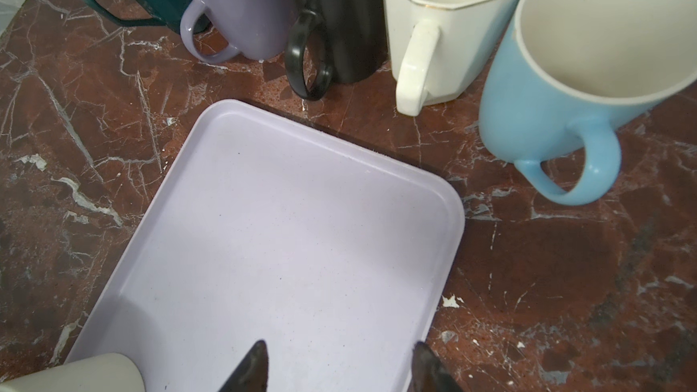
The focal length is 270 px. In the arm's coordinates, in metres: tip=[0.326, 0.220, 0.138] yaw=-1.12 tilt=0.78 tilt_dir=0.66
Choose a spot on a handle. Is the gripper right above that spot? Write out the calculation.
Handle: pixel (592, 129)
Where the gripper would land: (371, 316)
Gap right in the picture ~ 0.116 m
Gap up in the picture ~ 0.089 m
Picture right, in the arm's axes = (cos(yaw), sin(yaw)) = (cos(-1.12), sin(-1.12)) = (0.436, -0.900)
Picture up, in the arm's axes = (-sin(yaw), cos(yaw)) = (0.900, 0.436)
Move = gap right * picture right + gap up * picture up = 0.116 * (0.436, -0.900) + 0.089 * (0.900, 0.436) = (0.131, -0.066) m
New position = tip + move = (0.326, 0.220) + (0.131, -0.066) = (0.457, 0.154) m
Length of the move = sqrt(0.131**2 + (-0.066)**2) = 0.147 m
Lined up (within 0.02 m)? 0.147 >= 0.02, so no
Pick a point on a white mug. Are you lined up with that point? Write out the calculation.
White mug: pixel (446, 44)
Where the gripper would land: (371, 316)
Gap right in the picture ~ 0.058 m
Gap up in the picture ~ 0.151 m
Picture right, in the arm's axes = (cos(yaw), sin(yaw)) = (cos(-1.12), sin(-1.12)) = (0.436, -0.900)
Picture up, in the arm's axes = (-sin(yaw), cos(yaw)) = (0.900, 0.436)
Move = gap right * picture right + gap up * picture up = 0.058 * (0.436, -0.900) + 0.151 * (0.900, 0.436) = (0.161, 0.014) m
New position = tip + move = (0.326, 0.220) + (0.161, 0.014) = (0.487, 0.234) m
Length of the move = sqrt(0.161**2 + 0.014**2) = 0.162 m
Lined up (within 0.02 m)? 0.162 >= 0.02, so no
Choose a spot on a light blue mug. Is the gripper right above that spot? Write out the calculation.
Light blue mug: pixel (614, 36)
Where the gripper would land: (371, 316)
Gap right in the picture ~ 0.148 m
Gap up in the picture ~ 0.148 m
Picture right, in the arm's axes = (cos(yaw), sin(yaw)) = (cos(-1.12), sin(-1.12)) = (0.436, -0.900)
Picture up, in the arm's axes = (-sin(yaw), cos(yaw)) = (0.900, 0.436)
Move = gap right * picture right + gap up * picture up = 0.148 * (0.436, -0.900) + 0.148 * (0.900, 0.436) = (0.198, -0.069) m
New position = tip + move = (0.326, 0.220) + (0.198, -0.069) = (0.524, 0.151) m
Length of the move = sqrt(0.198**2 + (-0.069)**2) = 0.210 m
Lined up (within 0.02 m)? 0.210 >= 0.02, so no
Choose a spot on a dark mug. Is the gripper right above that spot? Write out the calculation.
Dark mug: pixel (355, 43)
Where the gripper would land: (371, 316)
Gap right in the picture ~ -0.003 m
Gap up in the picture ~ 0.203 m
Picture right, in the arm's axes = (cos(yaw), sin(yaw)) = (cos(-1.12), sin(-1.12)) = (0.436, -0.900)
Picture up, in the arm's axes = (-sin(yaw), cos(yaw)) = (0.900, 0.436)
Move = gap right * picture right + gap up * picture up = -0.003 * (0.436, -0.900) + 0.203 * (0.900, 0.436) = (0.181, 0.091) m
New position = tip + move = (0.326, 0.220) + (0.181, 0.091) = (0.507, 0.311) m
Length of the move = sqrt(0.181**2 + 0.091**2) = 0.203 m
Lined up (within 0.02 m)? 0.203 >= 0.02, so no
